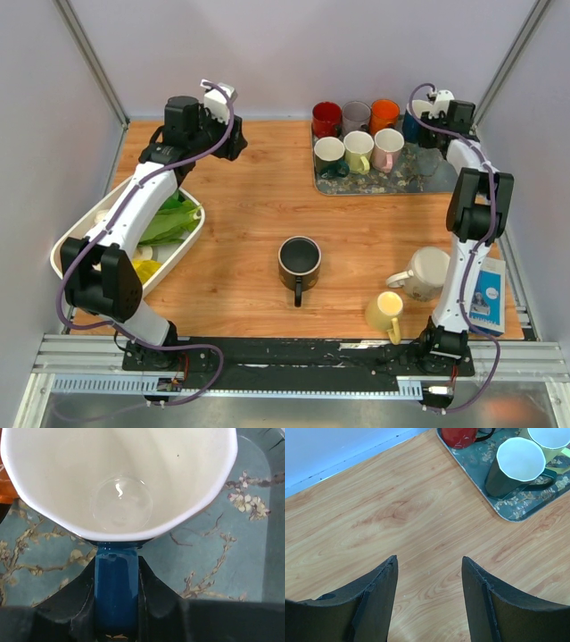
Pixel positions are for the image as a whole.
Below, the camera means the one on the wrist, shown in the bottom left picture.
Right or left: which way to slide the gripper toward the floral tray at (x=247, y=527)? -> Right
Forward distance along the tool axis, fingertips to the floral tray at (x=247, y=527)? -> Approx. 0.044 meters
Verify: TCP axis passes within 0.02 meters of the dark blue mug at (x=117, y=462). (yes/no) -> No
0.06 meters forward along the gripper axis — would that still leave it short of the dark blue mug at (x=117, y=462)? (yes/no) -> No
